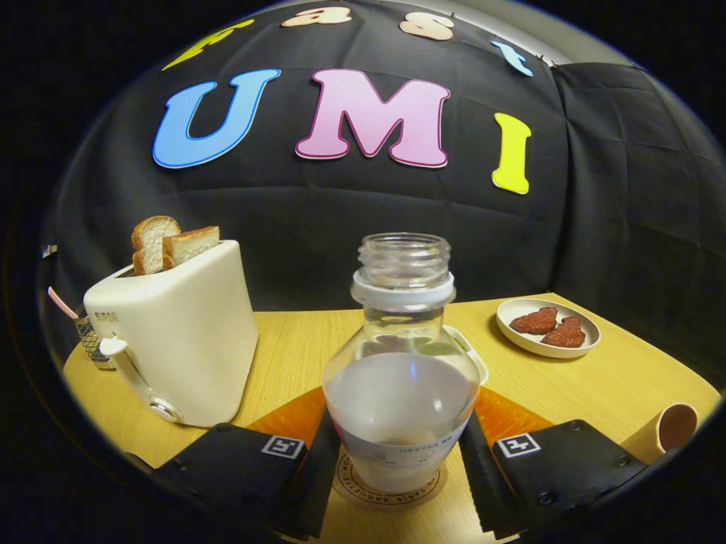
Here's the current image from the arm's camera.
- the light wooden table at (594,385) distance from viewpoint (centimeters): 17.9
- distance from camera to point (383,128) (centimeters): 46.1
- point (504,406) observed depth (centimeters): 8.7
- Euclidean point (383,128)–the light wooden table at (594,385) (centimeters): 65.9
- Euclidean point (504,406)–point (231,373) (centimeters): 22.7
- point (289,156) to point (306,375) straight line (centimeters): 44.9
